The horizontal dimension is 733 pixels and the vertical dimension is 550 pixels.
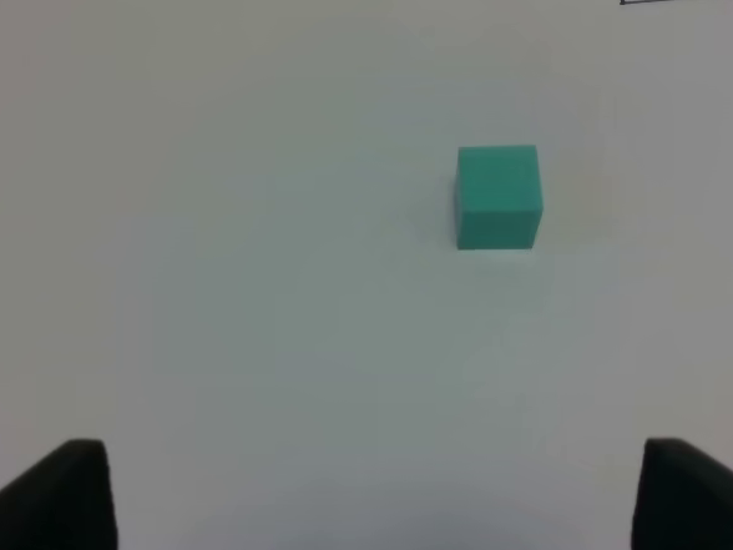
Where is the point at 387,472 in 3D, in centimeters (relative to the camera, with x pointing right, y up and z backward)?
(0.9, -8.7, -33.5)

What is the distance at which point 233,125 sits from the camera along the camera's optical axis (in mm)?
458

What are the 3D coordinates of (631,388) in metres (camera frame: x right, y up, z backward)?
(0.121, -0.052, -0.350)

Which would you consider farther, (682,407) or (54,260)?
(54,260)

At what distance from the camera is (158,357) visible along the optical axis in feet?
1.221

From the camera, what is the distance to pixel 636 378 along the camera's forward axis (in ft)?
1.158

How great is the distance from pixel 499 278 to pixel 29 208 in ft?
0.868

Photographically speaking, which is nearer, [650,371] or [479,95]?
[650,371]

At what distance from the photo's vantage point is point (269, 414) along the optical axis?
352 millimetres

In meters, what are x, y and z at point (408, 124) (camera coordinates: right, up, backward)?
(0.025, 0.090, -0.451)

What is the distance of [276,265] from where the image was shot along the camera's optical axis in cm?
39.9

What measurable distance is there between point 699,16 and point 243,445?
387mm

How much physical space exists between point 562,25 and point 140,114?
0.273 metres

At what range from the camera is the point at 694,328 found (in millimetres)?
366

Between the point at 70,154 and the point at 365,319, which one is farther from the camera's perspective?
the point at 70,154

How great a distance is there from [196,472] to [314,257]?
4.91 inches

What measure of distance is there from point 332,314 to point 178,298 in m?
0.081

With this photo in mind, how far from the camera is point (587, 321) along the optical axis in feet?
1.217

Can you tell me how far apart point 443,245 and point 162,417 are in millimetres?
165

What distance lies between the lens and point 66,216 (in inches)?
16.71

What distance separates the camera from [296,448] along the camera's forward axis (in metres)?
0.343
